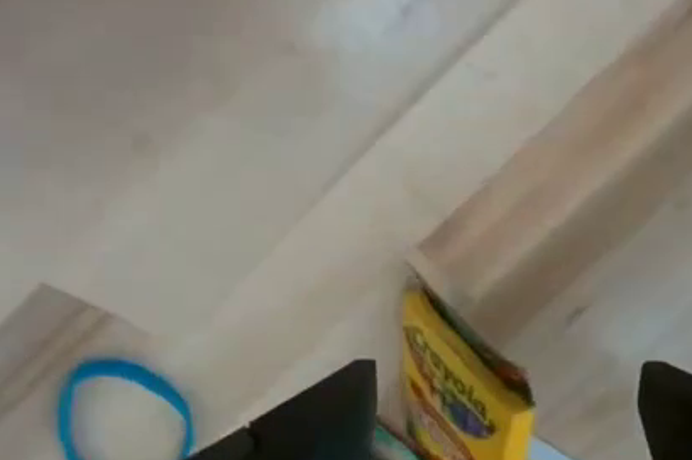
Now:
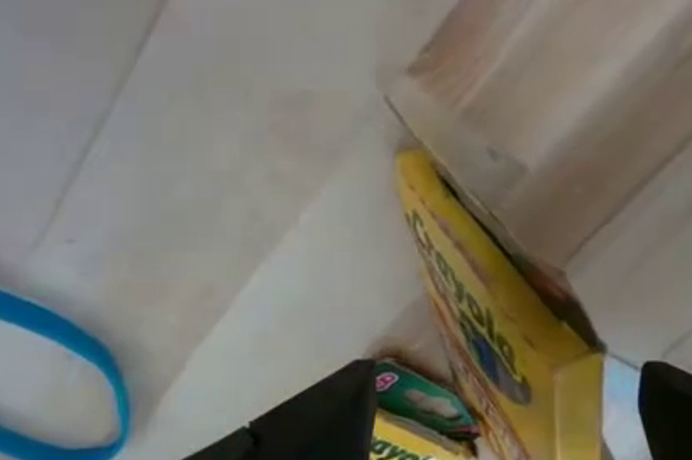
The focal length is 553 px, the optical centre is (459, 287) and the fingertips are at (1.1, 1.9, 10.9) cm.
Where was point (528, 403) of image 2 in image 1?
[490, 436]
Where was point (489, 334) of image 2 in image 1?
[468, 399]
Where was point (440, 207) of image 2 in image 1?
[433, 323]
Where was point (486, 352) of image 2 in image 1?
[460, 411]
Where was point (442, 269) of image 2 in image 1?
[434, 361]
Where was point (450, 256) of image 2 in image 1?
[444, 353]
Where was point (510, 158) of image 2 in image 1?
[464, 294]
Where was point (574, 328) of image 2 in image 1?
[520, 395]
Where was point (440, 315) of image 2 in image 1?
[416, 390]
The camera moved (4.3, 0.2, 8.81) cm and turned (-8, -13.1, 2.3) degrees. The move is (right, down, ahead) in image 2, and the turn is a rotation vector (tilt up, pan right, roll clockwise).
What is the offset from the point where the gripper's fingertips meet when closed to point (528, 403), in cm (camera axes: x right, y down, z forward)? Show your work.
Same point in image 1: (490, 436)
Lens distortion: small
Without the rotation = (490, 436) rotated by (8, 13.1, -2.3) degrees = (623, 356)
Shift in x = 623 − 528 = 95 px
Pixels from centre = 623 − 459 = 164 px
Depth = (focal length × move right − pixels from centre × move ahead) / shift = (553 × 4.3 − 164 × 8.81) / 95 = (2377.9 − 1444.84) / 95 = 933.06 / 95 = 9.8 cm
Right of the camera = (x − centre x) × depth / focal length = (528 − 459) × 9.8 / 553 = 1.2 cm
Down from the camera = (y − centre y) × depth / focal length = (403 − 287) × 9.8 / 553 = 2.1 cm
From the fingertips = (right, down, depth) − fingertips = (1.2, 2.1, 9.8) − (1.1, 1.9, 10.9) = (0.1, 0.2, -1.1) cm
Is that point where the fingertips would close? yes
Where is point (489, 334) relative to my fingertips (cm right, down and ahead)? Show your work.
Same point in image 1: (468, 399)
Lens distortion: small
Without the rotation = (468, 399) rotated by (8, 13.1, -2.3) degrees = (599, 319)
Shift in x = 599 − 489 = 110 px
Pixels from centre = 599 − 459 = 140 px
Depth = (focal length × move right − pixels from centre × move ahead) / shift = (553 × 4.3 − 140 × 8.81) / 110 = (2377.9 − 1233.4) / 110 = 1144.5 / 110 = 10.4 cm
Right of the camera = (x − centre x) × depth / focal length = (489 − 459) × 10.4 / 553 = 0.6 cm
Down from the camera = (y − centre y) × depth / focal length = (334 − 287) × 10.4 / 553 = 0.9 cm
From the fingertips = (right, down, depth) − fingertips = (0.6, 0.9, 10.4) − (1.1, 1.9, 10.9) = (-0.5, -1.0, -0.5) cm
Is that point where the fingertips would close? maybe
